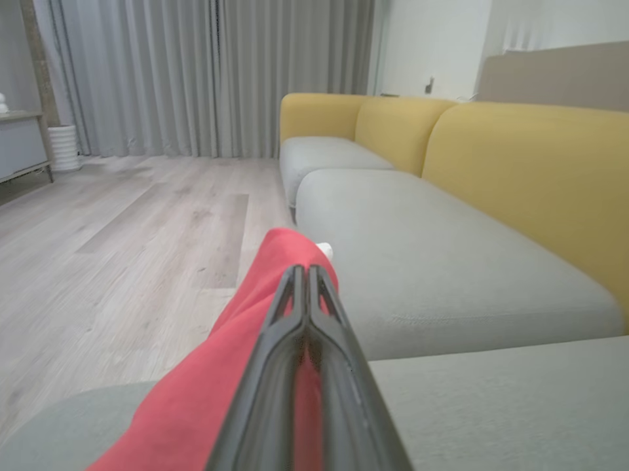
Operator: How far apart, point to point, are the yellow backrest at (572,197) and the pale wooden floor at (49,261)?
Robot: 182cm
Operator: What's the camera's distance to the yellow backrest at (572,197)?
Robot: 81cm
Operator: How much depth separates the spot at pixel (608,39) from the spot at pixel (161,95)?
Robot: 183cm
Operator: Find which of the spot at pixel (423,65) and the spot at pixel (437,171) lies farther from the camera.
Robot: the spot at pixel (423,65)
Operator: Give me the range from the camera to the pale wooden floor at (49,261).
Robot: 127cm
